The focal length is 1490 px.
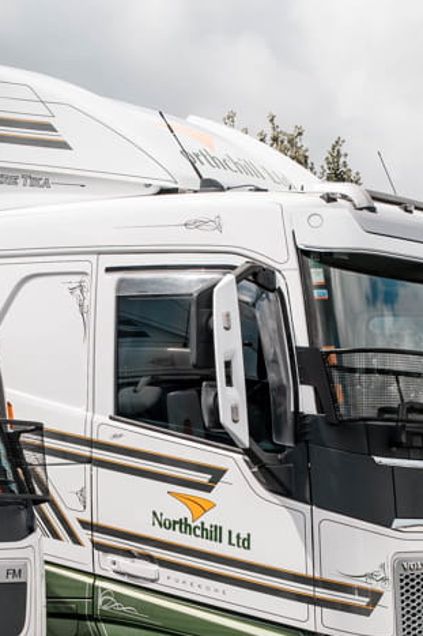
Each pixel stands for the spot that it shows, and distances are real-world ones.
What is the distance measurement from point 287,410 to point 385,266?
2.86ft

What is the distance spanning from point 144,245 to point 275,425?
1.16 metres

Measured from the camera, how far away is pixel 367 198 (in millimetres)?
6990

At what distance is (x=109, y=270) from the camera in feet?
23.9

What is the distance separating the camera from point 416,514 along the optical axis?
21.9ft

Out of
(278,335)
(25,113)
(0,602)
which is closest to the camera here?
(0,602)

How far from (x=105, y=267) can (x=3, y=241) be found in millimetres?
685

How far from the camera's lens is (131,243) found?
7.25m

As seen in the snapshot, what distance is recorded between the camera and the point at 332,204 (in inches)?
269

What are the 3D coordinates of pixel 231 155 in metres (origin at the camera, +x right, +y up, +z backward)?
(0.11, 0.88, -8.25)

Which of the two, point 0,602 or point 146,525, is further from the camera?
point 146,525

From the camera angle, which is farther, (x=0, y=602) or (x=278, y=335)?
(x=278, y=335)

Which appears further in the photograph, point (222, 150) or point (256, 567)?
point (222, 150)

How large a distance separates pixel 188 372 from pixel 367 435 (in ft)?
2.89

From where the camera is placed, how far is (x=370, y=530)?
6529mm

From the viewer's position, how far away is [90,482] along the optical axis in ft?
23.4

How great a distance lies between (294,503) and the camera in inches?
261

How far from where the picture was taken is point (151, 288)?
7115mm

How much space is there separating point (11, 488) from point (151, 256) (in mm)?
1661

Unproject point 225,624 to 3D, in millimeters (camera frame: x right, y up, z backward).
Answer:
(62, -1391, -6718)

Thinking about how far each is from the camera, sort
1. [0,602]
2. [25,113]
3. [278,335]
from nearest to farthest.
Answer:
[0,602] < [278,335] < [25,113]

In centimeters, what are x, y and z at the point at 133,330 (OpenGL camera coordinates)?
(-37, -6, -711)

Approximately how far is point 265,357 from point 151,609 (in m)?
1.31
